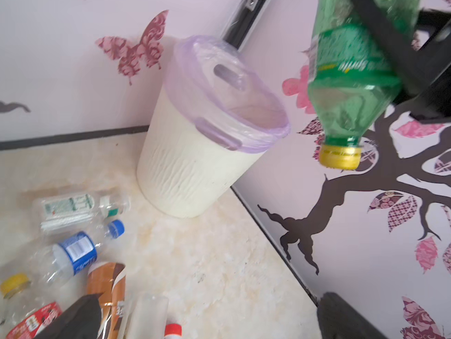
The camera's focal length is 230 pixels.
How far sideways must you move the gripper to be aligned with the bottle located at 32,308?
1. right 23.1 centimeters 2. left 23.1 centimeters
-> 2
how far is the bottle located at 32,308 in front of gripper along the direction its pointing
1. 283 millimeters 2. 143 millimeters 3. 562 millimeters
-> 2
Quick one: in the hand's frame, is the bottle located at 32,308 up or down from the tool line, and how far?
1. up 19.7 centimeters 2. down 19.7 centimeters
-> 2
